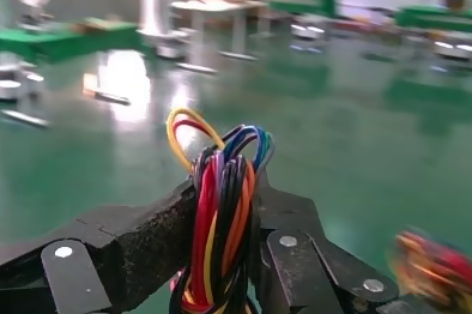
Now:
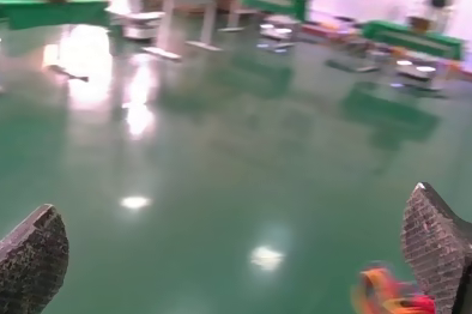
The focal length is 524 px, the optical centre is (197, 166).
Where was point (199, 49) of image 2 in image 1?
[233, 59]
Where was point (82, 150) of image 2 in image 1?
[130, 171]
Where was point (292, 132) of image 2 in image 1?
[336, 129]
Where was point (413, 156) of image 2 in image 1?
[466, 139]
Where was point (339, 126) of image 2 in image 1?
[383, 117]
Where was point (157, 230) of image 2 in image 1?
hidden
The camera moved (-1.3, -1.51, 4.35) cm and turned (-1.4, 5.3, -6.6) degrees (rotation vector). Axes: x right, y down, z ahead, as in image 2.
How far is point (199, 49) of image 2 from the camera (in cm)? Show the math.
Match in image 1: (233, 59)
Lens distortion: small
Corrected for the turn = (233, 59) rotated by (1.4, -5.3, 6.6) degrees = (197, 48)
Parallax in x = 197 - 199 = -2 px, too small to triangulate
Depth by eye ≈ 526.2 cm
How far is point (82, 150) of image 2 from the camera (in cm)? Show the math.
Match in image 1: (130, 171)
Lens distortion: small
Corrected for the turn = (130, 171) rotated by (1.4, -5.3, 6.6) degrees = (81, 148)
Parallax in y = 148 - 150 = -2 px, too small to triangulate
Depth by eye ≈ 290.9 cm
